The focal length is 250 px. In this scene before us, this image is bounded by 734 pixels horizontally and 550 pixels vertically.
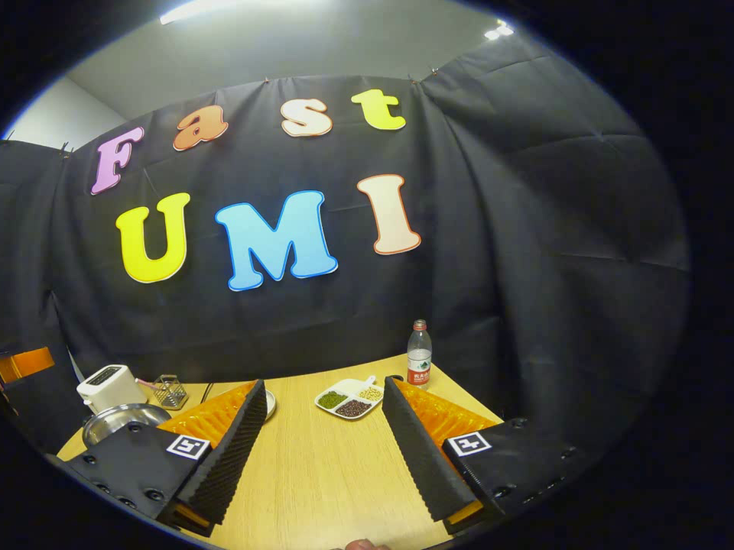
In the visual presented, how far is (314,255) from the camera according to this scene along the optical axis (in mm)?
741

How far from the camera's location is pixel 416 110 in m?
0.818

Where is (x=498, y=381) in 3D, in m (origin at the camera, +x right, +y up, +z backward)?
(0.573, -0.484, -0.826)

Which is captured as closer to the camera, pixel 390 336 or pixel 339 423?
pixel 339 423

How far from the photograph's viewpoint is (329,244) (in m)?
0.753

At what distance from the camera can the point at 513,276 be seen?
0.758 metres

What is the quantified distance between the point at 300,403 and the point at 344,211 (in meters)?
0.669

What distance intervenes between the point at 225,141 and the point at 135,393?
1.022 metres

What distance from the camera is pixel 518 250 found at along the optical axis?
2.418ft

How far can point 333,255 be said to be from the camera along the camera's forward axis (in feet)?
2.486

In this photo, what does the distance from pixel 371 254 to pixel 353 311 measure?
215mm

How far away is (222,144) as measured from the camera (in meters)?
0.639

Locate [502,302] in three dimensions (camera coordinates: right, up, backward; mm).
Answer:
(509, -107, -807)

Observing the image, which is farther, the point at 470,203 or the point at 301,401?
the point at 470,203

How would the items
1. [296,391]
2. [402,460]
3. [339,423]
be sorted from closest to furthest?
1. [402,460]
2. [339,423]
3. [296,391]

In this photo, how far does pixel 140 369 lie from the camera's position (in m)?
0.557

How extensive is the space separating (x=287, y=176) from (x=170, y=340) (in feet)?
2.489
